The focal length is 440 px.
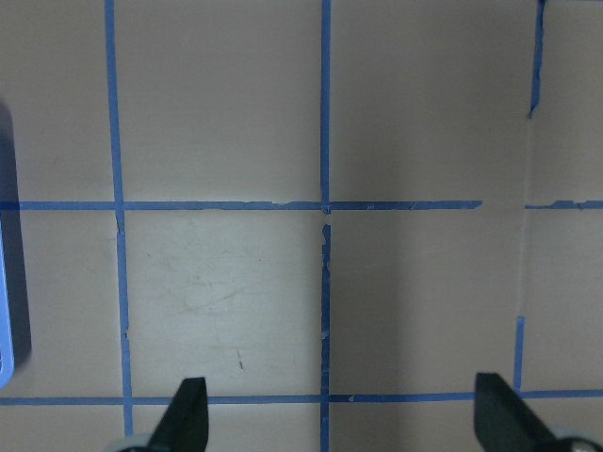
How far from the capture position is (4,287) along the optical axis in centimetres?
50.3

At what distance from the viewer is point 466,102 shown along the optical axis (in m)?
0.505

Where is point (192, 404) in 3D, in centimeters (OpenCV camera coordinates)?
(-3.2, 5.2, 12.7)

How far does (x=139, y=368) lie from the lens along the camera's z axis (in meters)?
0.531

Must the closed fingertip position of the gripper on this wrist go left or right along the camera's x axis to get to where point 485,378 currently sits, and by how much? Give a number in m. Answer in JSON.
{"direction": "right", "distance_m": 0.045}

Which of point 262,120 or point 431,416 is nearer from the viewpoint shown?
point 262,120

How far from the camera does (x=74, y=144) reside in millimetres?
498

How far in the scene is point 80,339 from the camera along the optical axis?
525 mm

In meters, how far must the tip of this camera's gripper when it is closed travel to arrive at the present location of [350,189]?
0.369

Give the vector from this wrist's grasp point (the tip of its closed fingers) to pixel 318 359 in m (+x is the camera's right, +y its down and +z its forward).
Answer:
(0.006, 0.104, 0.375)

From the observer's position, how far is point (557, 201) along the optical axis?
52.0 centimetres

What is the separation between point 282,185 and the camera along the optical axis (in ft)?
1.674

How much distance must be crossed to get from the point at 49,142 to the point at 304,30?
31.7 cm

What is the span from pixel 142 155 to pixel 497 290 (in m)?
0.450

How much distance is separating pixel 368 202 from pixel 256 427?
0.310 metres

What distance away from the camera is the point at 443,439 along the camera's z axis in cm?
55.2

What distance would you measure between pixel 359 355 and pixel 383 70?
1.114 feet

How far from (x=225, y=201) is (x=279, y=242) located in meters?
0.079

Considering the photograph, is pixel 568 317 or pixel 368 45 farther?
pixel 568 317

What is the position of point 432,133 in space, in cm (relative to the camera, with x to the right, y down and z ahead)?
(15.0, -11.0, 50.8)

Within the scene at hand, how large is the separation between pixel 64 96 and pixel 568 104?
22.77 inches

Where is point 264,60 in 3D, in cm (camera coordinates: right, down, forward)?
(-4.5, -18.9, 49.4)

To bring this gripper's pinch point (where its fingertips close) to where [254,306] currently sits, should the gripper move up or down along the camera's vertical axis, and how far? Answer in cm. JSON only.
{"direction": "down", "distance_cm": 3.7}

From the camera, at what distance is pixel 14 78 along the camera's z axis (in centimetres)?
48.8

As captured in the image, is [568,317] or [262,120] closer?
[262,120]
